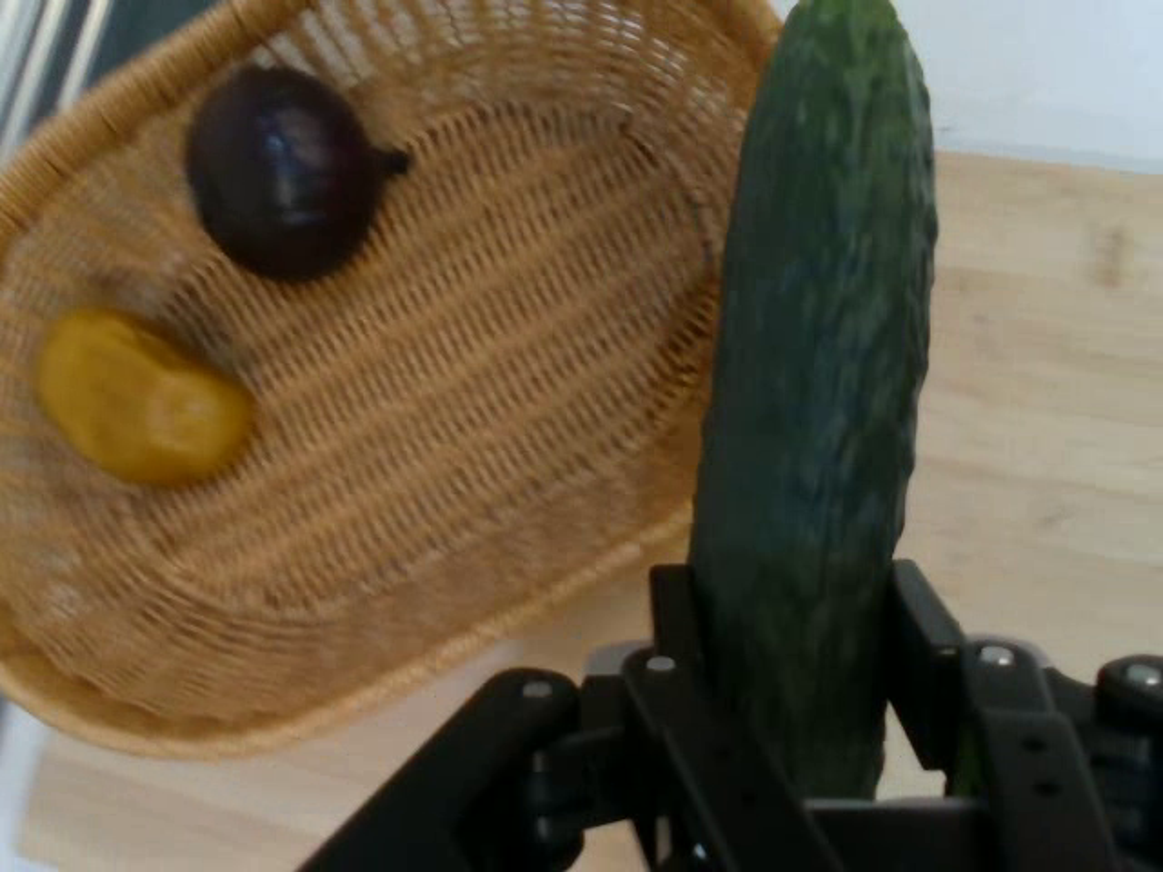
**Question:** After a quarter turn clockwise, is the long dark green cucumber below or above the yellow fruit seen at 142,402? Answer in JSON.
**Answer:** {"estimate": "below"}

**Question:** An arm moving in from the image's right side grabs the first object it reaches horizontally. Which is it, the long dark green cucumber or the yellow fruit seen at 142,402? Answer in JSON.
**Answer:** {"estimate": "the long dark green cucumber"}

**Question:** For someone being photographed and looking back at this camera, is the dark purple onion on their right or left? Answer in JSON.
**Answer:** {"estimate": "right"}

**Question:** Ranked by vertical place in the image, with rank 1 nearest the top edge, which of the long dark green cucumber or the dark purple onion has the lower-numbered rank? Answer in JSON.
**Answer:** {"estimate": "the dark purple onion"}

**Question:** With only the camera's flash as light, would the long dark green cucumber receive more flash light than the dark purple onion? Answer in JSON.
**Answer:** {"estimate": "yes"}

